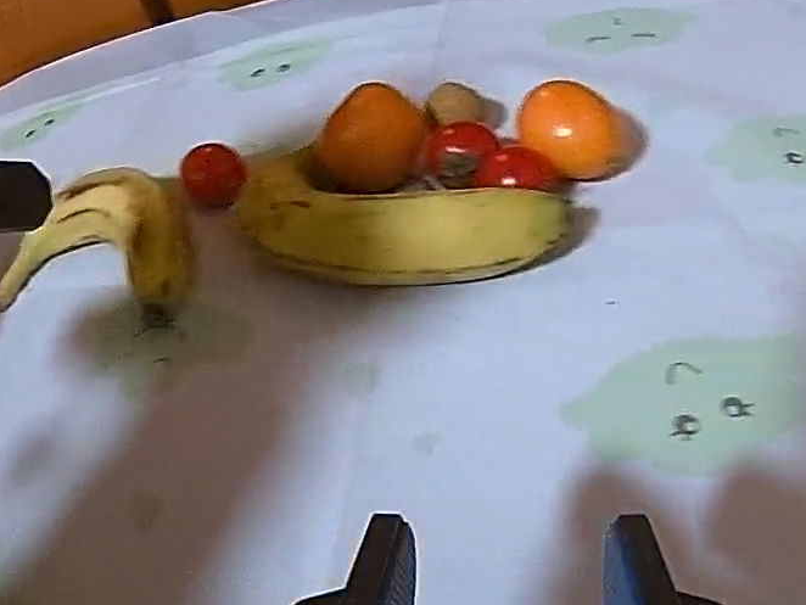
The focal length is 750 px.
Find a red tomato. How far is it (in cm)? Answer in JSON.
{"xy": [507, 169], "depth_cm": 24.8}
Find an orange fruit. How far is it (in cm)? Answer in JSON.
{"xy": [371, 136], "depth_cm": 26.1}
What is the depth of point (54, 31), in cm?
45.9
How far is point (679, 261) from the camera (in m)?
0.234
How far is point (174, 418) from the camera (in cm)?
22.5
